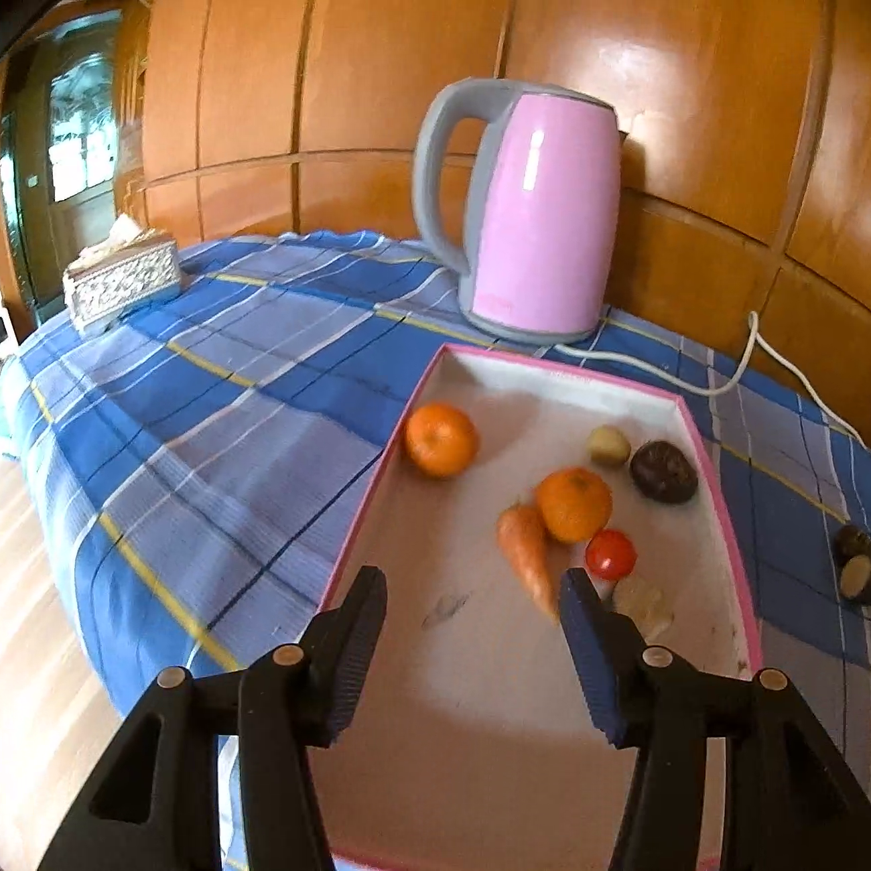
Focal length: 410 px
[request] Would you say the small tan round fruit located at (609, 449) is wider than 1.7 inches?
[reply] No.
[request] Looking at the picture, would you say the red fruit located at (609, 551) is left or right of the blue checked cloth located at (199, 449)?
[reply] Right.
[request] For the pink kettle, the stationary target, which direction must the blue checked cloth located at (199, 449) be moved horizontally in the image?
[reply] Right.
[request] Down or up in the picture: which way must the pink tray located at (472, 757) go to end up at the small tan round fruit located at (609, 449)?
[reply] Up.
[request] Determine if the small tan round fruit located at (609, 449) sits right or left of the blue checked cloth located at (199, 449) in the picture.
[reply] Right.
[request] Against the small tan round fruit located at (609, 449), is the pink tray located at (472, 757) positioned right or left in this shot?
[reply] Left.
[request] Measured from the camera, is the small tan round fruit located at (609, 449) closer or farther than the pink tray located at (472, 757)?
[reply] Farther.
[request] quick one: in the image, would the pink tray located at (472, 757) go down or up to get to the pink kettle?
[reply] Up.
